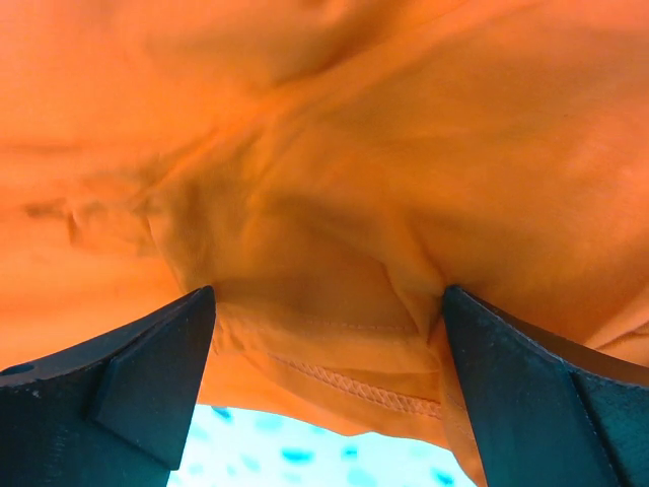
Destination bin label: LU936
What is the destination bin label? The destination bin label is LU936.
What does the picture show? Two dark gripper fingers are at a piece of orange fabric, with a pale, blue-spotted surface visible below it.
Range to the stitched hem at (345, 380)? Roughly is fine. 16 centimeters
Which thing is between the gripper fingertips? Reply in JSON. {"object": "orange fabric", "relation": "between", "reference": "gripper fingertips"}
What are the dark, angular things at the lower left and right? They are the fingers of a gripper.
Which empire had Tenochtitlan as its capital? The Aztec Empire
